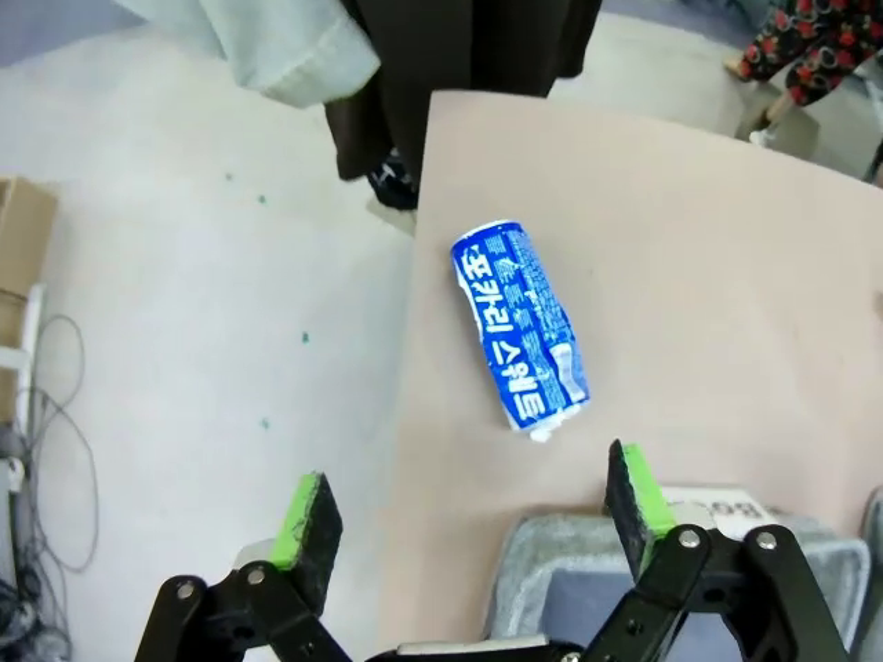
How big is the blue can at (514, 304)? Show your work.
Real size ≈ 13.0 cm
Endpoints: (486, 226), (558, 424)
Apparent size = sqrt((558 - 486)^2 + (424 - 226)^2) = 211 px
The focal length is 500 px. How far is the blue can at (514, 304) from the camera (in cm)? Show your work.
Depth = focal length * real size / apparent size = 500 * 13.0 / 211 = 30.8 cm
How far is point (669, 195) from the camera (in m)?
0.36
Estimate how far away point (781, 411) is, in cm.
33.6
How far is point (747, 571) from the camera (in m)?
0.08
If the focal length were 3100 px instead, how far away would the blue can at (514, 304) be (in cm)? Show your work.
Depth = focal length * real size / apparent size = 3100 * 13.0 / 211 = 191.0 cm
